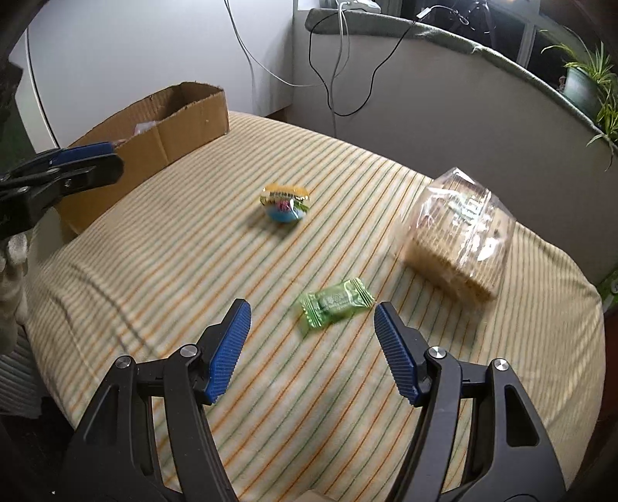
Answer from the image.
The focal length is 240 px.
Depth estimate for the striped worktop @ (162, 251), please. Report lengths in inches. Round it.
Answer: The depth is 7 in.
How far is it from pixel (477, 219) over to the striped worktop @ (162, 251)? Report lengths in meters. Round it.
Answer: Straight line: 0.26 m.
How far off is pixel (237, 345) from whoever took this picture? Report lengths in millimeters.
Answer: 94 mm or so.
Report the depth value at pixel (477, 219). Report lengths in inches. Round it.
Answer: I'd estimate 6 in.
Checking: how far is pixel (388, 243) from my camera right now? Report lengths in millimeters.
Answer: Approximately 186 mm.
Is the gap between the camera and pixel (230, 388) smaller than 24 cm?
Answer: Yes.
